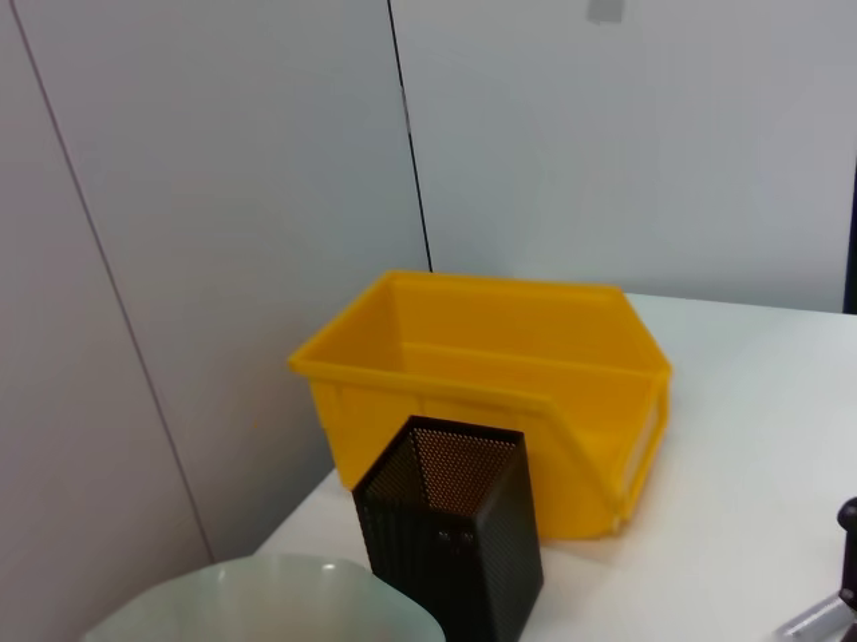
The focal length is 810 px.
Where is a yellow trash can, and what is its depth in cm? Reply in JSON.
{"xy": [498, 392], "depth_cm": 45.8}
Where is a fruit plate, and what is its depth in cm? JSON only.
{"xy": [269, 601], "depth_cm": 45.6}
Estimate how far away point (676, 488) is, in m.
0.543
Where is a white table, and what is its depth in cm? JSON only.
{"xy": [749, 400], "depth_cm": 61.6}
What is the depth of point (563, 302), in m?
0.564
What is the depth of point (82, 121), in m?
0.466
